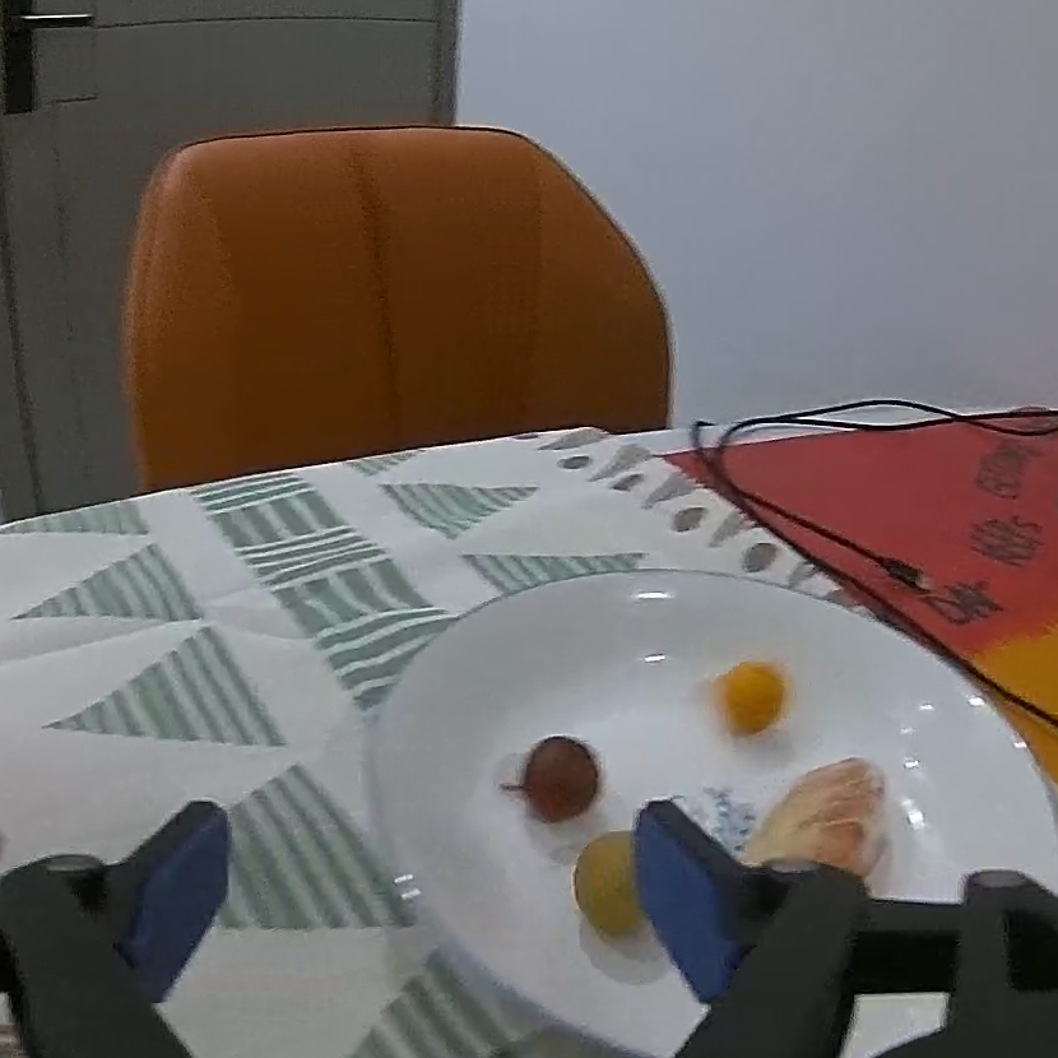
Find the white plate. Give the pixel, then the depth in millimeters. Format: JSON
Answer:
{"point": [931, 711], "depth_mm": 284}
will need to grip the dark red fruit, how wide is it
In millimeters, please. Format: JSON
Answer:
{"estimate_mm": 24}
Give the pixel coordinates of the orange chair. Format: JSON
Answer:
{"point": [394, 305]}
